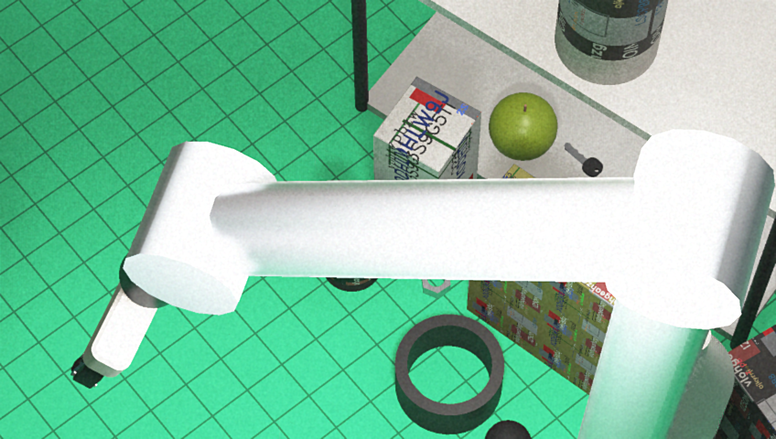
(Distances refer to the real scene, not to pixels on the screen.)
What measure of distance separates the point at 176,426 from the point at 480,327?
0.29 m

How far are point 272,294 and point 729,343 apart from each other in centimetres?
42.6

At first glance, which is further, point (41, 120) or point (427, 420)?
point (41, 120)

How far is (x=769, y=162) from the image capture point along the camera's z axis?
172.5 cm

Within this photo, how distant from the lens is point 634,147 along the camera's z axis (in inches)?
79.41

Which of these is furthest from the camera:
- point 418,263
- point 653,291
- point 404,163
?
point 404,163

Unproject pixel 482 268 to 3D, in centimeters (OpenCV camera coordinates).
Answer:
(5.5, 2.9, 123.0)

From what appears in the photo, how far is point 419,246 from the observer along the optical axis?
1241 millimetres

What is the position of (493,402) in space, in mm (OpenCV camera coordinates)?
(95, 164, 1885)

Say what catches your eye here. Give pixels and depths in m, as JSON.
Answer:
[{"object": "key", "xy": [586, 163], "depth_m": 2.006}]

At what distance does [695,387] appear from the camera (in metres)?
1.63

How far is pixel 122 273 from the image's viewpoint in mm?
1458

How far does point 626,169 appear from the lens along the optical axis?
2.01 meters

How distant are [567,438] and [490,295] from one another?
147 millimetres

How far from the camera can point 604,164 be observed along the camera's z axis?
200.9cm

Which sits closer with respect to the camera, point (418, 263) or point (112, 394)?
point (418, 263)

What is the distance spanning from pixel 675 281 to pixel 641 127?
0.60 meters

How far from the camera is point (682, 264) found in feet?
3.71
